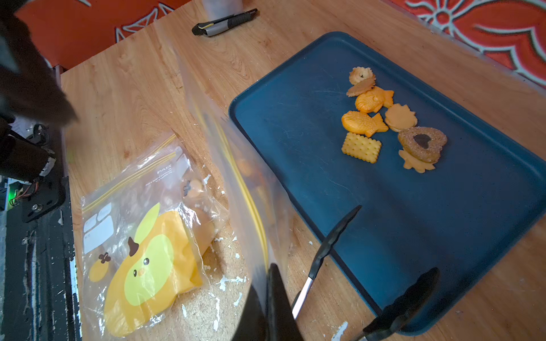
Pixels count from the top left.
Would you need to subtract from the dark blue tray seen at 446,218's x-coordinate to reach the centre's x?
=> yes
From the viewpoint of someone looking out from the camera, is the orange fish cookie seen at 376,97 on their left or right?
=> right
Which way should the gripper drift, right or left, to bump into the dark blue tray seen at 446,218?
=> right
